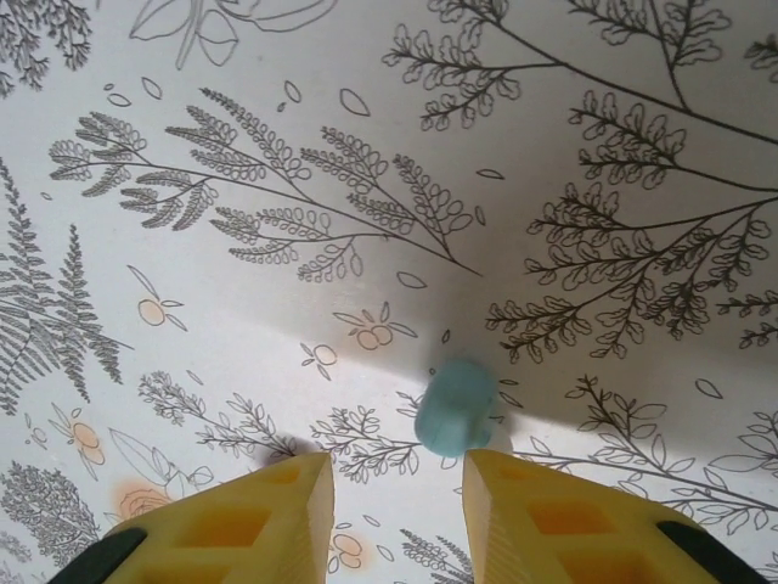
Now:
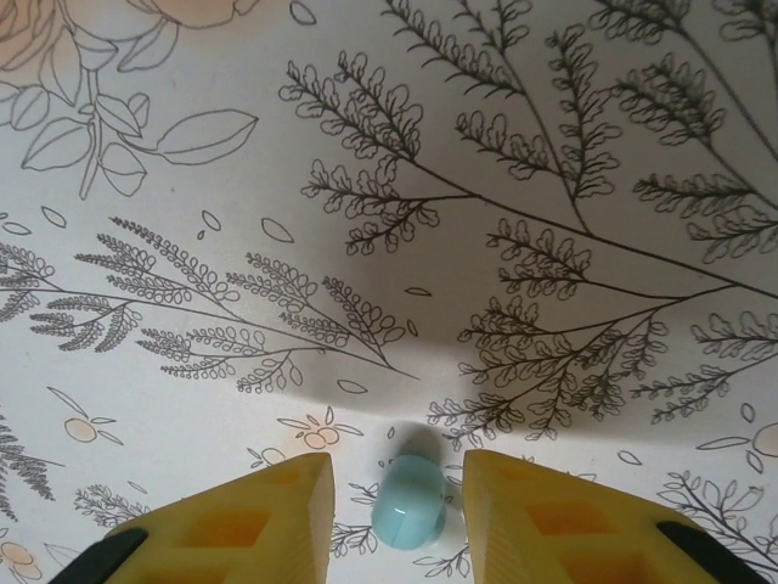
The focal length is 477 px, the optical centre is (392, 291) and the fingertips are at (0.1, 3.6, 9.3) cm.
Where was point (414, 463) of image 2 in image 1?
[467, 369]
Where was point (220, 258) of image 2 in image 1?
[297, 132]
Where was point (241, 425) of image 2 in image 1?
[297, 317]
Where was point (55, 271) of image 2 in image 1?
[147, 145]
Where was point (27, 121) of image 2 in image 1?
out of view
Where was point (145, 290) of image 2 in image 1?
[223, 165]
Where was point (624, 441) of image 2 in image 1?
[704, 366]
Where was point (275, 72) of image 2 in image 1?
out of view
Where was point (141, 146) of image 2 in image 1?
[236, 12]
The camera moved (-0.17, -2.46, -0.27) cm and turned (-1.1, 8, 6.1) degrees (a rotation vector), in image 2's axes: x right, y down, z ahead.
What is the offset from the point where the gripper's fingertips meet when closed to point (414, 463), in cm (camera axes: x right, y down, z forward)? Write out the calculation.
Match in image 1: (467, 369)
Lens distortion: small
Corrected for the turn = (467, 369) rotated by (1.1, -8, -6.1) degrees = (407, 354)
Parallax in y = 354 - 463 = -109 px
Pixels from centre = 354 - 291 = 63 px
Depth = (focal length * move down - pixels from centre * move ahead) / parallax = (477 * (-2.46) - 63 * (-0.27)) / (-109) = (-1173.42 - (-17.01)) / (-109) = -1156.41 / (-109) = 10.6 cm
Right of the camera = (x - centre x) * depth / focal length = (414 - 392) * 10.6 / 477 = 0.5 cm
Down from the camera = (y - centre y) * depth / focal length = (463 - 291) * 10.6 / 477 = 3.8 cm
Offset = (right, down, depth) - fingertips = (0.5, 3.8, 10.6) - (0.1, 3.6, 9.3) = (0.4, 0.2, 1.3) cm
Would closing now pinch that exact spot? maybe
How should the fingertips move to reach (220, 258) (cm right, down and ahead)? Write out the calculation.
Match in image 1: (297, 132)
Lens distortion: small
Corrected for the turn = (297, 132) rotated by (1.1, -8, -6.1) degrees = (207, 130)
Parallax in y = 130 - 258 = -128 px
Pixels from centre = 130 - 291 = -161 px
Depth = (focal length * move down - pixels from centre * move ahead) / parallax = (477 * (-2.46) - (-161) * (-0.27)) / (-128) = (-1173.42 - 43.47) / (-128) = -1216.89 / (-128) = 9.5 cm
Right of the camera = (x - centre x) * depth / focal length = (220 - 392) * 9.5 / 477 = -3.4 cm
Down from the camera = (y - centre y) * depth / focal length = (258 - 291) * 9.5 / 477 = -0.7 cm
Offset = (right, down, depth) - fingertips = (-3.4, -0.7, 9.5) - (0.1, 3.6, 9.3) = (-3.5, -4.3, 0.2) cm
Would closing now pinch that exact spot? no
